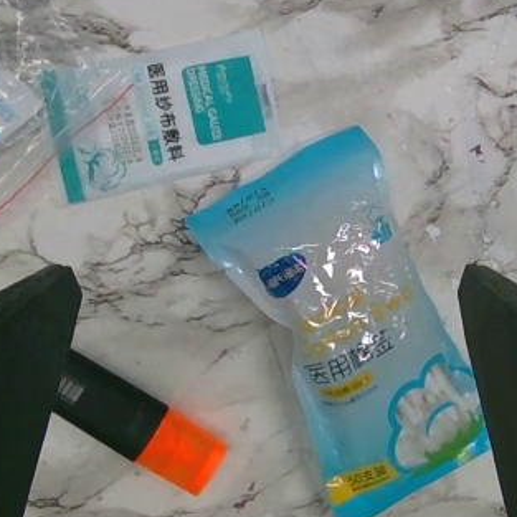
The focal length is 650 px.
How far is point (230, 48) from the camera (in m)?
0.30
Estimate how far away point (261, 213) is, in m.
0.28
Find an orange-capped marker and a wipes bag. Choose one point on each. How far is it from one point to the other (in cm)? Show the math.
Orange-capped marker: pixel (114, 412), depth: about 27.3 cm
Wipes bag: pixel (304, 238), depth: about 28.0 cm
Gap across the image: about 10.9 cm
Depth gap = 28.0 - 27.3 = 0.7 cm
Straight-line distance = sqrt(gap across the image^2 + depth gap^2) = sqrt(10.9^2 + 0.7^2) = 10.9 cm
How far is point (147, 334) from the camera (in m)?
0.29
